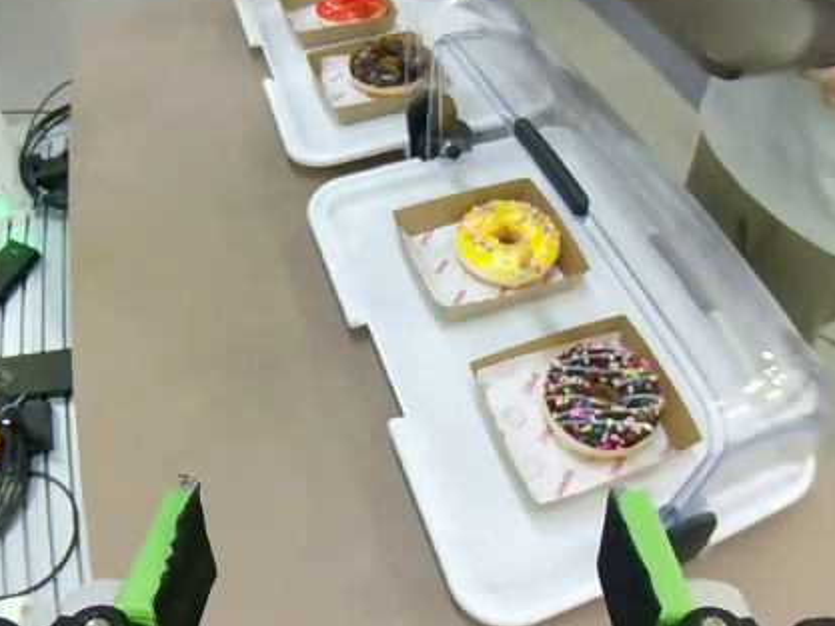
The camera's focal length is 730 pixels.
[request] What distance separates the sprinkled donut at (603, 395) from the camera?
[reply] ~52.6 centimetres
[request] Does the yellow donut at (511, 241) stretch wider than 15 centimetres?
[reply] no
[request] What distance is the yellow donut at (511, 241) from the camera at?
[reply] ~65.4 centimetres
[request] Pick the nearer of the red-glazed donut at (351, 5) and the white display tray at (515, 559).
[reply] the white display tray
